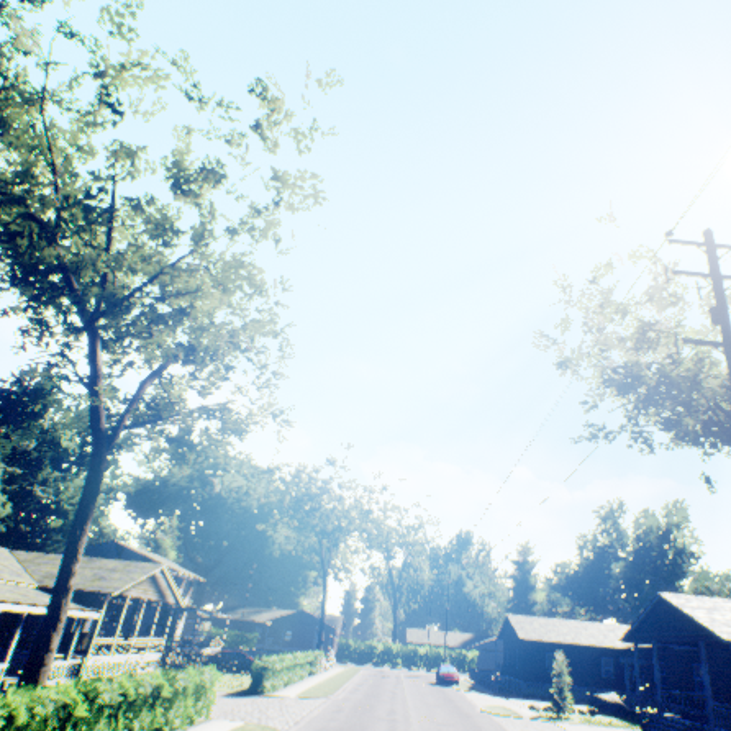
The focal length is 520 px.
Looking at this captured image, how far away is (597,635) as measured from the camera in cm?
4577

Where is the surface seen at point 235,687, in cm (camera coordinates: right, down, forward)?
(-756, 1950, 3182)

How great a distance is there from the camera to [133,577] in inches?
1343

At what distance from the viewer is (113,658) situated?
33136mm

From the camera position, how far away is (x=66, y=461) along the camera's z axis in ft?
231

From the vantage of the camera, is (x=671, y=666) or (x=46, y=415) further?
(x=46, y=415)

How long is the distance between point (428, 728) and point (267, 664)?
11306mm

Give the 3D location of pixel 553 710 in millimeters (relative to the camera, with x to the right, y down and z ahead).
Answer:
(11568, 21112, 29752)

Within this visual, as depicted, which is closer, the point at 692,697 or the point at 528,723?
the point at 528,723

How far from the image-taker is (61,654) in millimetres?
30453

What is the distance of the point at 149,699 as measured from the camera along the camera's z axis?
15.1m

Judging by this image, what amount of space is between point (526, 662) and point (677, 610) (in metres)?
24.7

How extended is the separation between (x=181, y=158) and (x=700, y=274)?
55.0 feet

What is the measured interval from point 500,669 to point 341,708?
118 feet

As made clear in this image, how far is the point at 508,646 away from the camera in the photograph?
1996 inches

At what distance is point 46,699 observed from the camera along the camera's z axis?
35.5 ft

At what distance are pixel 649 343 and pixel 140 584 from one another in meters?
33.7

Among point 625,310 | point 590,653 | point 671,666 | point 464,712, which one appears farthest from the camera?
point 590,653

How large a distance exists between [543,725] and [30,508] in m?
62.5

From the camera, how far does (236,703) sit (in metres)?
25.1

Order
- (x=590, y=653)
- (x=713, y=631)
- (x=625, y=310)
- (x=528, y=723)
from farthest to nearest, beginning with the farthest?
(x=590, y=653)
(x=528, y=723)
(x=713, y=631)
(x=625, y=310)

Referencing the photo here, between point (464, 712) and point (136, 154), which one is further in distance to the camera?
point (464, 712)

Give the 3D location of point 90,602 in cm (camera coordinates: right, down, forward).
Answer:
(-1912, 1705, 3926)
